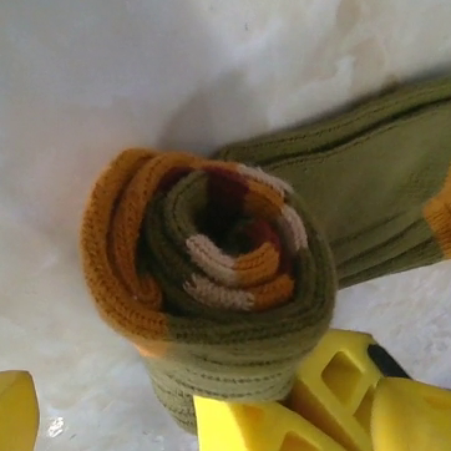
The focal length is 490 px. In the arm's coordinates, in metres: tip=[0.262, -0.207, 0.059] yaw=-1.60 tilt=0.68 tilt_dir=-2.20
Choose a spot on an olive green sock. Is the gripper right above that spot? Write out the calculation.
Olive green sock: at (222, 279)
Going straight down, the gripper lands at: (190, 378)
Offset right in the picture ≈ 0.010 m
Offset up in the picture ≈ 0.018 m
Picture right, in the arm's axes = (cos(yaw), sin(yaw)) = (cos(-1.60), sin(-1.60)) = (-0.029, -1.000)
Picture up, in the arm's axes = (-sin(yaw), cos(yaw)) = (1.000, -0.029)
Move = offset right * picture right + offset up * picture up = 0.010 * (-0.029, -1.000) + 0.018 * (1.000, -0.029) = (0.018, -0.011) m
Target = tip + move = (0.262, -0.207) + (0.018, -0.011) = (0.280, -0.218) m
Length of the move = sqrt(0.018^2 + (-0.011)^2) = 0.021 m
Lined up (within 0.02 m)? 0.021 >= 0.02, so no
